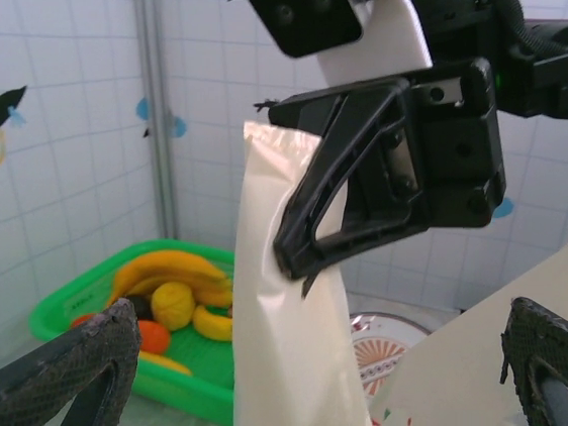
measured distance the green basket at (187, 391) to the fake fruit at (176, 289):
223 millimeters
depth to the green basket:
427 millimeters
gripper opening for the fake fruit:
62 millimeters
